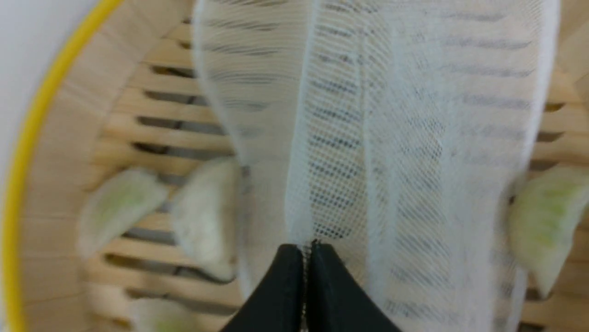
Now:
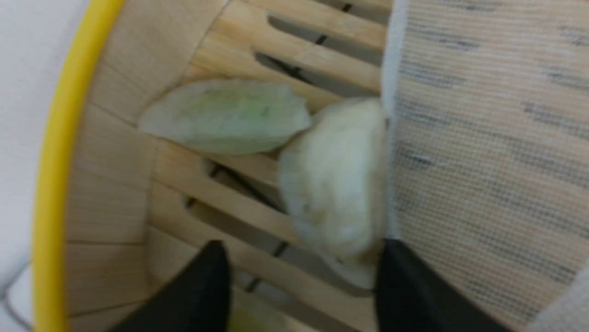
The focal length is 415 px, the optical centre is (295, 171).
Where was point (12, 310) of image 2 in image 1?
out of view
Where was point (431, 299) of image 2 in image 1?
on the gripper
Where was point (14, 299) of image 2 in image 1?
out of view
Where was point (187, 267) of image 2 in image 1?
on the gripper
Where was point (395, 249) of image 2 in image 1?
on the gripper
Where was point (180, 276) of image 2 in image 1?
on the gripper
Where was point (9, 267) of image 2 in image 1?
out of view
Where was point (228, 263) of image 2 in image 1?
on the gripper
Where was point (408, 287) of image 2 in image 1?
on the gripper
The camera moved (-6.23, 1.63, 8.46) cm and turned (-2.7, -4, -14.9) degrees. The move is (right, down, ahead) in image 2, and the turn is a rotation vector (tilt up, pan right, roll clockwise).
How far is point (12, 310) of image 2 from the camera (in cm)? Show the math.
Same point in image 1: out of view, so can't triangulate
Depth by eye ≈ 14.8 cm
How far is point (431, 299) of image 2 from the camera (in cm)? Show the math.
Same point in image 1: it moves with the camera, so can't triangulate
Depth by eye ≈ 8.4 cm
